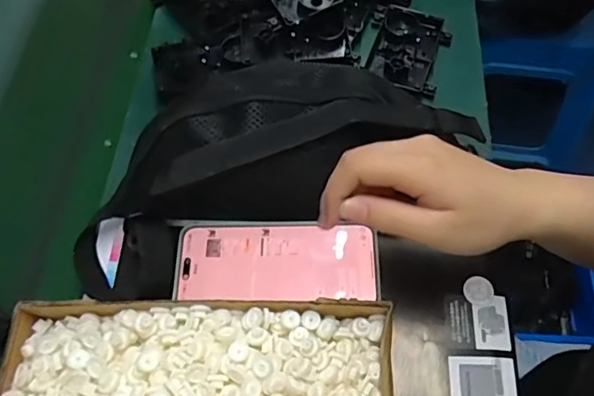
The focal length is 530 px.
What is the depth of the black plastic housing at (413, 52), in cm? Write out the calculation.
Opposite edges: (421, 12), (397, 86)
Physical span across the line of sight ≈ 7.9 cm
Apparent span = √((421 − 397)² + (86 − 12)²) = 78 px
Distance = focal length × physical span ÷ apparent span = 530 × 7.9 ÷ 78 = 53.7 cm
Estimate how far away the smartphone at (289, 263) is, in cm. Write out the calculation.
Opposite edges: (177, 263), (378, 263)
Physical span across the line of sight ≈ 16.0 cm
Apparent span = 378 − 177 = 201 px
Distance = focal length × physical span ÷ apparent span = 530 × 16.0 ÷ 201 = 42.2 cm
